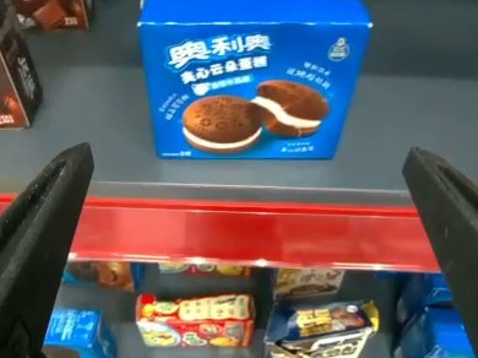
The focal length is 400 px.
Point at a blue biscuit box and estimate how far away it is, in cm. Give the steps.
Pixel: (254, 27)
Opposite edges: (144, 60), (360, 60)
Apparent size = 360 - 144 = 216 px
True size ≈ 10.9 cm
Distance = focal length * true size / apparent size = 400 * 10.9 / 216 = 20.2 cm
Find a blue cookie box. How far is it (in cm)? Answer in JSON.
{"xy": [433, 341], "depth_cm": 46.0}
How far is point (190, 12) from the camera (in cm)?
19.5
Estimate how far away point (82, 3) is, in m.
0.355
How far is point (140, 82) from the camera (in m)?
0.308
